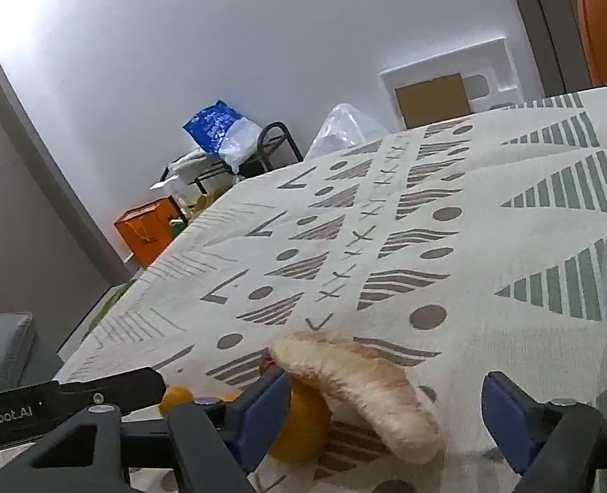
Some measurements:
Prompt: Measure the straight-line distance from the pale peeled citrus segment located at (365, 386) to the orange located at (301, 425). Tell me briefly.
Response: Close to 0.033 meters.

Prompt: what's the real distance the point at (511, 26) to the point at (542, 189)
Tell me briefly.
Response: Looks like 1.380 meters.

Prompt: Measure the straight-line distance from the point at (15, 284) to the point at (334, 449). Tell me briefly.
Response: approx 2.676 meters

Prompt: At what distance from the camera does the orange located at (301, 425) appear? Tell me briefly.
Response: Depth: 0.186 meters.

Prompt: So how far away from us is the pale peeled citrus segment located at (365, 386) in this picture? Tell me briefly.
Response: 0.175 meters or so.

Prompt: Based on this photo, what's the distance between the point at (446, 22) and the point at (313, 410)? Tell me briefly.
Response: 1.561 meters

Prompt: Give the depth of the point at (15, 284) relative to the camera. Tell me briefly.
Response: Depth: 2.329 meters.

